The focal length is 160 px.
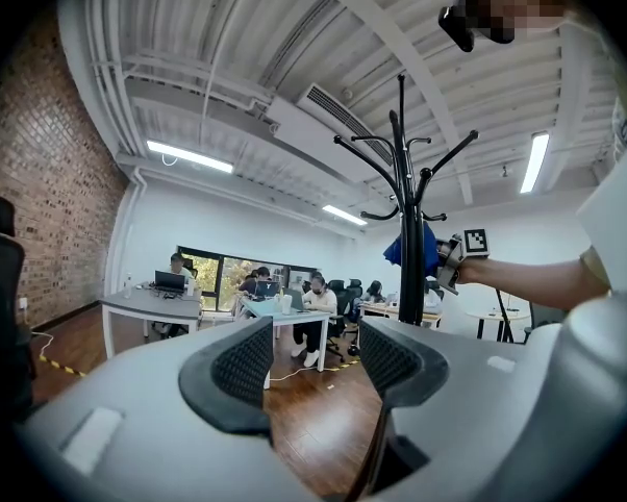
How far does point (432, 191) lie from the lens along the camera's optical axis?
98.71 inches

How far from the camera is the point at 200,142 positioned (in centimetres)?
183.2

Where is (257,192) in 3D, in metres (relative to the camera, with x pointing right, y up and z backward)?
(-1.114, 1.165, -2.909)

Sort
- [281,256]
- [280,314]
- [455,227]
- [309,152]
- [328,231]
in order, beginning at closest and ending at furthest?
[280,314] → [309,152] → [455,227] → [281,256] → [328,231]

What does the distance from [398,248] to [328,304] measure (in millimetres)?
1668

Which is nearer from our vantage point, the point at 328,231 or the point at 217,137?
the point at 217,137

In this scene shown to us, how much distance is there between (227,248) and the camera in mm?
3083

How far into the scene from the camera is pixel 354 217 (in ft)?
9.918

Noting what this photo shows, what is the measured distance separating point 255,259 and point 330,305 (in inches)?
87.88

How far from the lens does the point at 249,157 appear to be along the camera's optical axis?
2.293m

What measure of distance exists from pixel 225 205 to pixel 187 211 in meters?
0.775

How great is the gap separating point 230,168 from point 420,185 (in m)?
2.133

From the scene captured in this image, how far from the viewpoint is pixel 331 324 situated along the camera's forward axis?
1914mm

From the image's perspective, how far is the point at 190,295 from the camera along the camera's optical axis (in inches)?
56.94

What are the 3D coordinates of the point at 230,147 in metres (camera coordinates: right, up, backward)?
(-1.313, 1.616, -2.019)

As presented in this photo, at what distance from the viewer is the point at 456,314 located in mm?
2202

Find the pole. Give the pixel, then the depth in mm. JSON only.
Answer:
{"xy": [408, 284], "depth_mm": 296}

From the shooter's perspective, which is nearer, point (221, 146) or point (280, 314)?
point (280, 314)
